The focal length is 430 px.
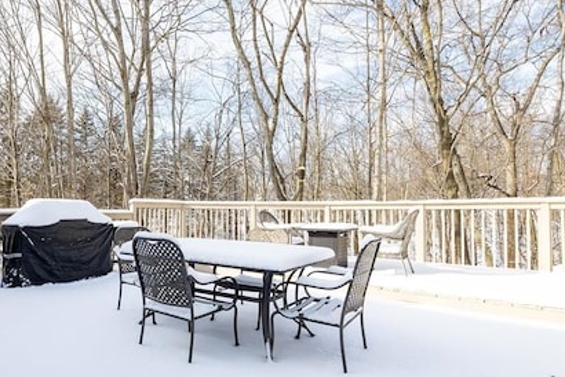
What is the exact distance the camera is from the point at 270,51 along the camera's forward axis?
11.4 m

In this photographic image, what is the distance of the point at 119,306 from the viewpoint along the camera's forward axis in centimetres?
388

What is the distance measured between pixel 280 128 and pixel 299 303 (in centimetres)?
1527

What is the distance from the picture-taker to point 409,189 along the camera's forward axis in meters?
16.9

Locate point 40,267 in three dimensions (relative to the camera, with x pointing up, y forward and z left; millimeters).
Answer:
(-953, 4758, 2920)

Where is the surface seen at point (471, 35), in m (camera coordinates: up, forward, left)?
(3.36, 10.65, -4.13)

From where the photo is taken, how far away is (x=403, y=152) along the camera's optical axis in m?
16.1

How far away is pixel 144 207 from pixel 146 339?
13.3 ft

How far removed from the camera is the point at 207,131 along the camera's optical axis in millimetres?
19087

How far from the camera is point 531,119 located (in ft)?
37.1

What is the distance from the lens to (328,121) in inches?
709

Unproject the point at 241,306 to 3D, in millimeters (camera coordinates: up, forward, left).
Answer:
(-1207, 4260, 418)

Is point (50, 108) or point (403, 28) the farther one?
point (50, 108)

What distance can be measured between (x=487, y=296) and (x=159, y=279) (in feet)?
10.2

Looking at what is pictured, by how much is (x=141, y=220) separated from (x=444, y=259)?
4618 millimetres

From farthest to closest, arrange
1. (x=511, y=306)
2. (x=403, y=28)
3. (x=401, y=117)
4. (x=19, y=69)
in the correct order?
(x=401, y=117) > (x=19, y=69) > (x=403, y=28) > (x=511, y=306)

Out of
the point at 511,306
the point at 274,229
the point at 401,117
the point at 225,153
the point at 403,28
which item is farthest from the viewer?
the point at 225,153

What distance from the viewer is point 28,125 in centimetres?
1419

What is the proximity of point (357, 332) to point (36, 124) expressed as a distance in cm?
1437

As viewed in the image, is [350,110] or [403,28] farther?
[350,110]

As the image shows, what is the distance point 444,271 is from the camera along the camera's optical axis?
18.7 ft

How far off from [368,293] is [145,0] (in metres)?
8.29

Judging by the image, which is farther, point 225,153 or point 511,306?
point 225,153
